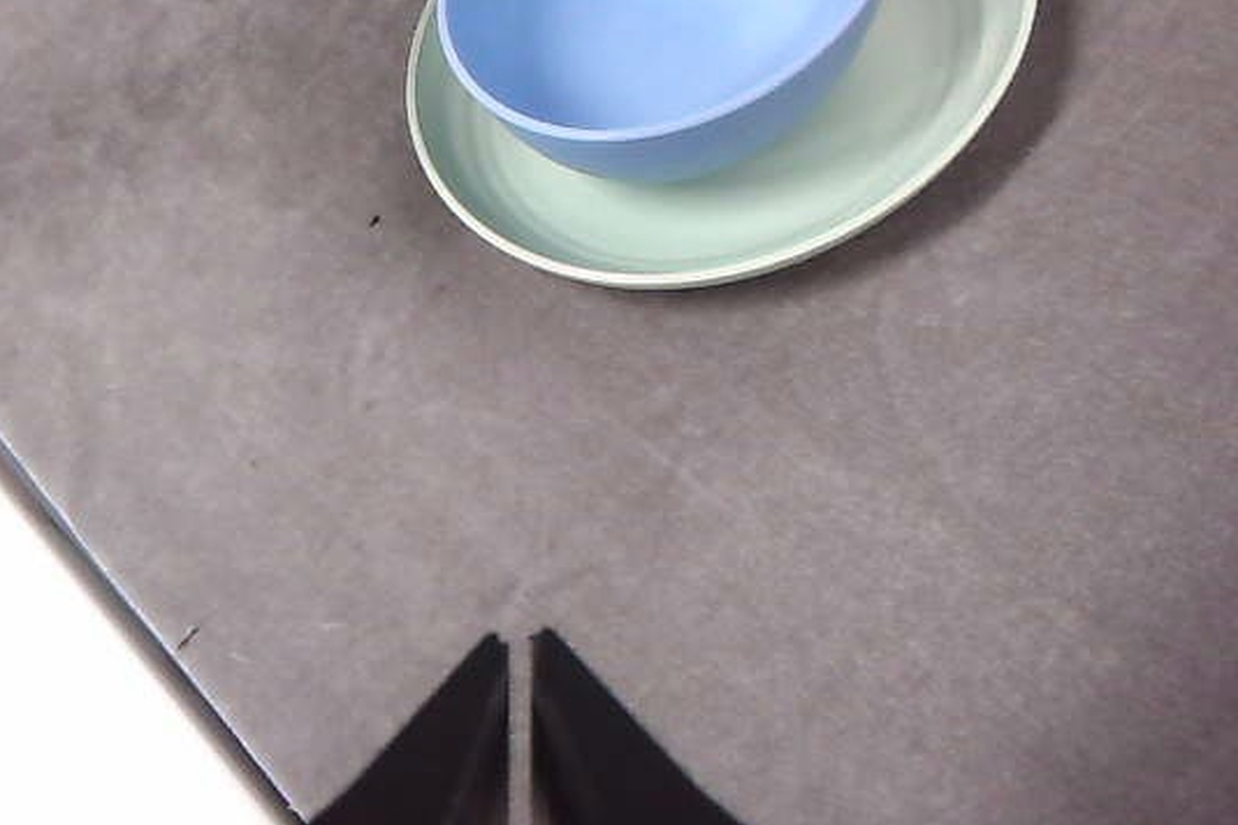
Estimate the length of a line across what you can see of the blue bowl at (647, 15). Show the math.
Real size ≈ 12.9 cm
Edge pixels: (439, 22), (868, 22)
Size in pixels = 868 - 439 = 429 px
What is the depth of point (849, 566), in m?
0.277
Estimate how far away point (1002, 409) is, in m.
0.280
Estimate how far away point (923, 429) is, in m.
0.285
